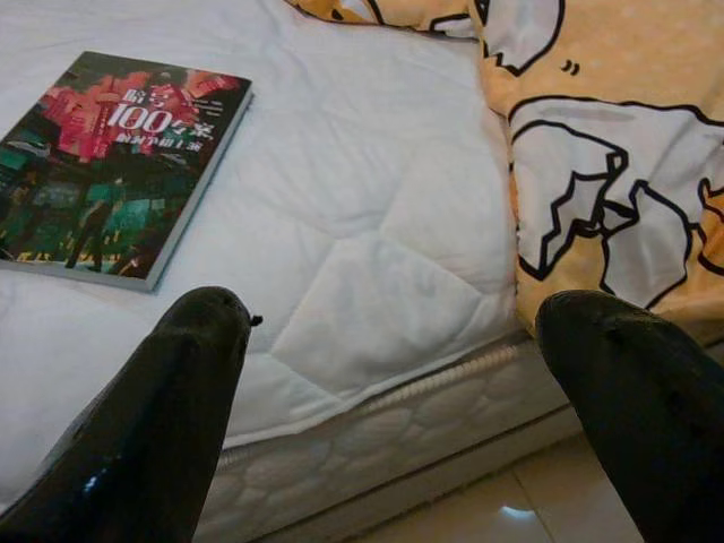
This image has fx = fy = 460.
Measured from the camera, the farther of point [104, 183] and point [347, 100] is point [347, 100].
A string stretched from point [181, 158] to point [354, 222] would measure 13 centimetres.
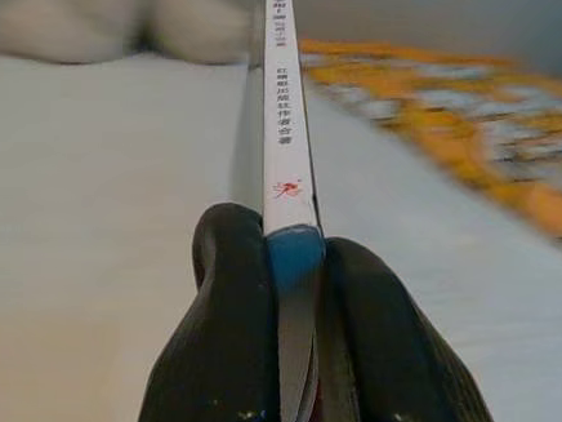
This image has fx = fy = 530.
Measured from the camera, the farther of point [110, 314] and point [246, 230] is point [110, 314].
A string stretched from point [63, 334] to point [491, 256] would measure 41 centimetres.
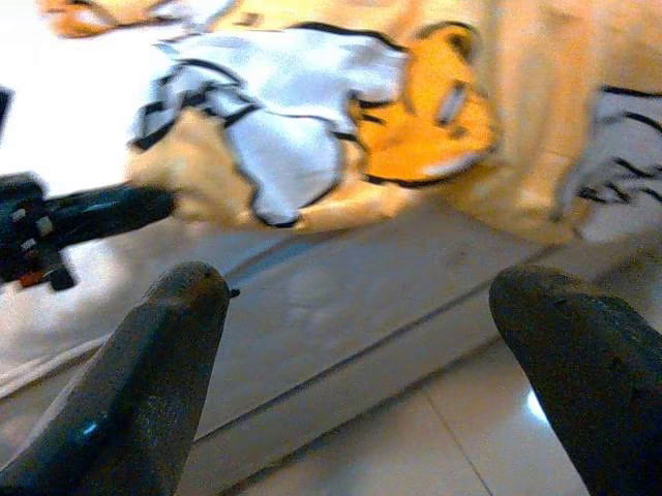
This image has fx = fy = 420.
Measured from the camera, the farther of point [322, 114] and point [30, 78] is point [30, 78].
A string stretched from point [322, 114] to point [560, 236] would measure 29 centimetres.
